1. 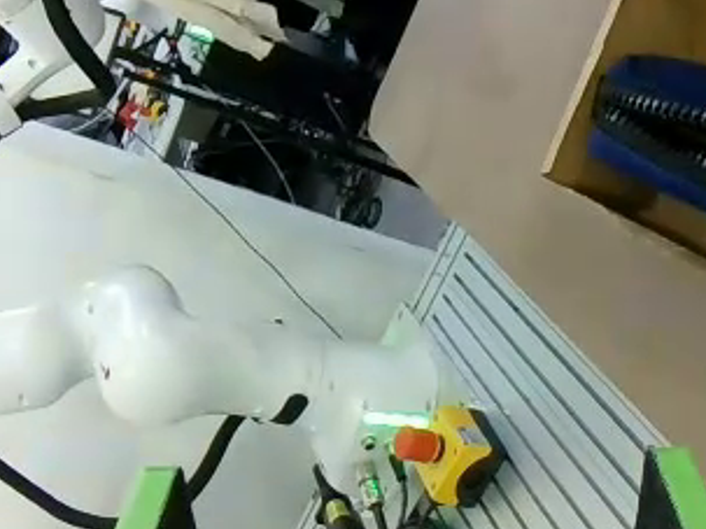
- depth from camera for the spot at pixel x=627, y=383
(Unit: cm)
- approximately 53.9 centimetres
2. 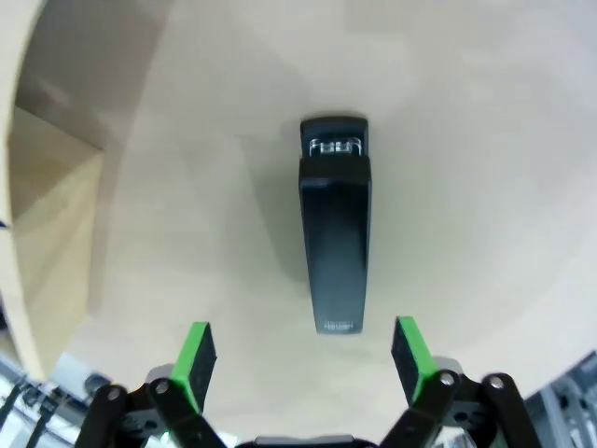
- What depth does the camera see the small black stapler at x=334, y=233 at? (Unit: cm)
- approximately 13.5 centimetres
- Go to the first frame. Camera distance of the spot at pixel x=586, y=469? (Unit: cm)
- approximately 73.9 centimetres
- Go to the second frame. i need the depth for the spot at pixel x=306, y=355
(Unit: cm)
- approximately 25.5 centimetres
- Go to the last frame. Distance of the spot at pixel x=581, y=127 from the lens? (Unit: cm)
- approximately 13.6 centimetres
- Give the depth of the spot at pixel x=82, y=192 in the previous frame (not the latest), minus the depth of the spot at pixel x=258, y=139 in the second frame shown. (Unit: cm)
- 157.1 centimetres
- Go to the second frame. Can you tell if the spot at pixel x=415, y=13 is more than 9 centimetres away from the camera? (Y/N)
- Y
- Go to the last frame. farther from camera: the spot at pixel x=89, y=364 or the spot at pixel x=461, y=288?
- the spot at pixel x=89, y=364
